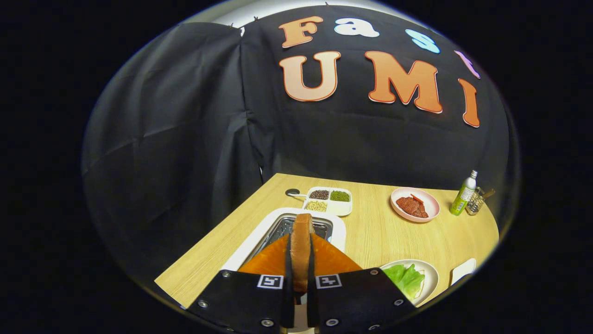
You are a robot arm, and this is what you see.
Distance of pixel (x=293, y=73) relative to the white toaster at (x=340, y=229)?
~84.4cm
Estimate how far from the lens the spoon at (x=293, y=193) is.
That's 56.7cm.
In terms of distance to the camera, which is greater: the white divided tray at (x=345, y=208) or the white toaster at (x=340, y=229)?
The white divided tray is further away.
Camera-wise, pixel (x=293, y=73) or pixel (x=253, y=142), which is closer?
Closer: pixel (x=293, y=73)
